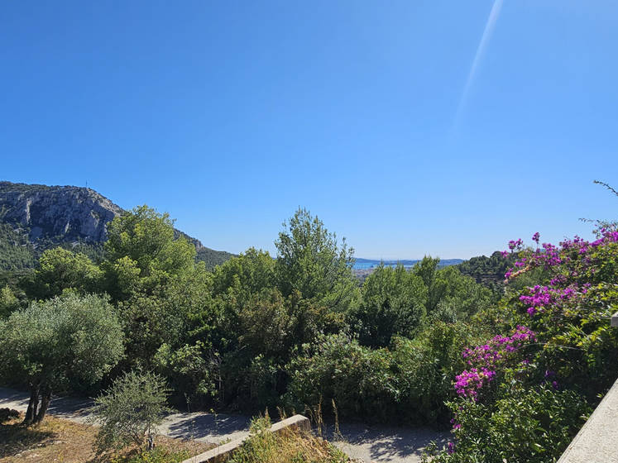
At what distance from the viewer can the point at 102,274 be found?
17.2 m

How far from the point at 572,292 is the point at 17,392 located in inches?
729

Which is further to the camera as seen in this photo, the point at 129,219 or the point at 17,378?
the point at 129,219

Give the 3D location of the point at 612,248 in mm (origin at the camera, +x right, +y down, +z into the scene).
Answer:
(3403, 192, 4050)

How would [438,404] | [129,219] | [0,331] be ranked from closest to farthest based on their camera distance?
[438,404] < [0,331] < [129,219]

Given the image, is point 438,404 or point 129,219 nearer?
point 438,404

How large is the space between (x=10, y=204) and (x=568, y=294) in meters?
97.7

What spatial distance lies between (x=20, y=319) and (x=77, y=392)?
563 cm

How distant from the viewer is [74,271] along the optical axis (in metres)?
19.9

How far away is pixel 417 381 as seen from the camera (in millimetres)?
6994

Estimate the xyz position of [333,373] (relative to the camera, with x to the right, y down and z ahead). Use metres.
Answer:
(0.53, 3.02, 7.71)

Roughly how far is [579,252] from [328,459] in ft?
12.5

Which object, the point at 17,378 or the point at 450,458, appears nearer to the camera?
the point at 450,458

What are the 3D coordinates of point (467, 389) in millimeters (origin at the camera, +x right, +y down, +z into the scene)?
(1808, 1804, 4121)

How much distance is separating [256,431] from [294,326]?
546 centimetres

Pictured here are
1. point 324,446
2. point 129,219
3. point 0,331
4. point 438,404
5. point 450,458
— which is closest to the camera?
point 450,458

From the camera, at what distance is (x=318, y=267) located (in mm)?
12958

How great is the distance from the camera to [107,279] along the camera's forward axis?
17.0m

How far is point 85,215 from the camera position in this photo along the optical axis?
8017 centimetres

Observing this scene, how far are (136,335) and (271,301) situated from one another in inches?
165

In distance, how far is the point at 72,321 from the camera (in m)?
8.70

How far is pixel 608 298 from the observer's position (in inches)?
125

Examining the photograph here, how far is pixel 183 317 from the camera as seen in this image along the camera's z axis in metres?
12.0
